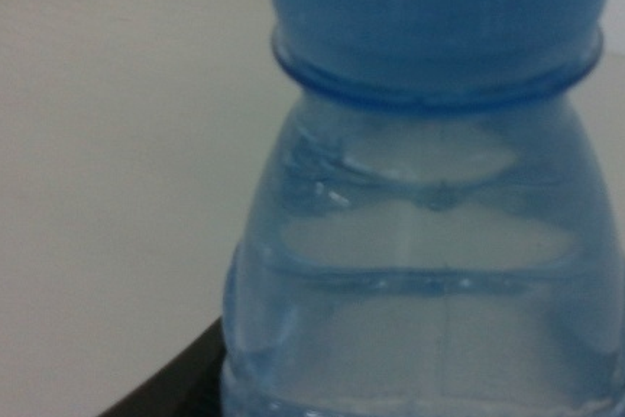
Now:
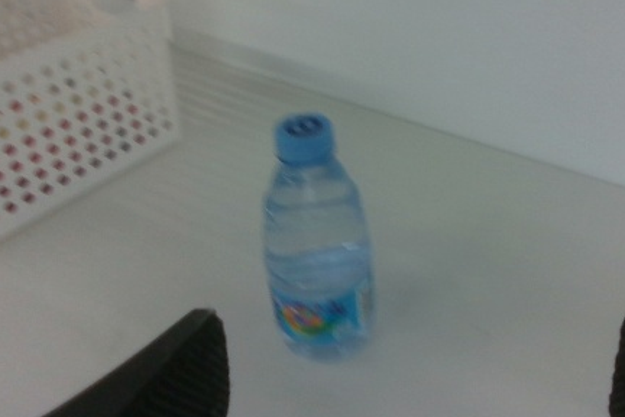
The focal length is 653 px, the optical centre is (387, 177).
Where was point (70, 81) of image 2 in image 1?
out of view
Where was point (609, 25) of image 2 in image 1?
out of view
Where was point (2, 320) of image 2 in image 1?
out of view
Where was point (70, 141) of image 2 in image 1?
out of view
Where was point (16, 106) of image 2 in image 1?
out of view
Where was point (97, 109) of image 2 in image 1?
out of view
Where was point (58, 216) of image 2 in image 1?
out of view
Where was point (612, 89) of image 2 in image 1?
out of view
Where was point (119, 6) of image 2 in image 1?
out of view
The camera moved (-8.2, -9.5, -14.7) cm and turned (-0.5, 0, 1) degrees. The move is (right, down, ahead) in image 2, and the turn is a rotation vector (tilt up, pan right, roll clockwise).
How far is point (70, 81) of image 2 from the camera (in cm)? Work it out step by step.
In image 1: out of view, so can't triangulate
Depth by eye ≈ 52.3 cm
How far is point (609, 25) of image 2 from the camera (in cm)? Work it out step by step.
In image 1: out of view, so can't triangulate
Depth by eye ≈ 51.2 cm
